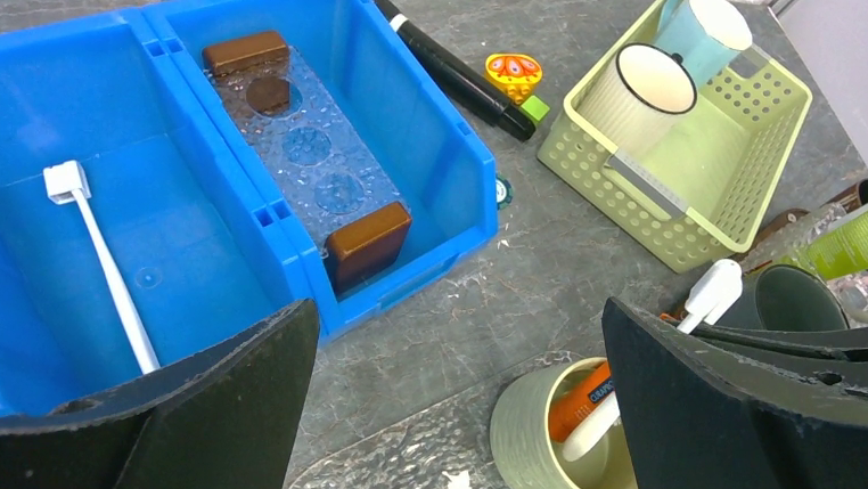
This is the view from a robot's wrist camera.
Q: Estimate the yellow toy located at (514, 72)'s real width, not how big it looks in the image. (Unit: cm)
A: 5.3 cm
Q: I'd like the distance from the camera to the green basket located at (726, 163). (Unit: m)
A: 0.590 m
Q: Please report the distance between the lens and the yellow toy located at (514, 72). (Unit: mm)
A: 504 mm
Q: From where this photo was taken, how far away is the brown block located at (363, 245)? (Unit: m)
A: 0.324 m
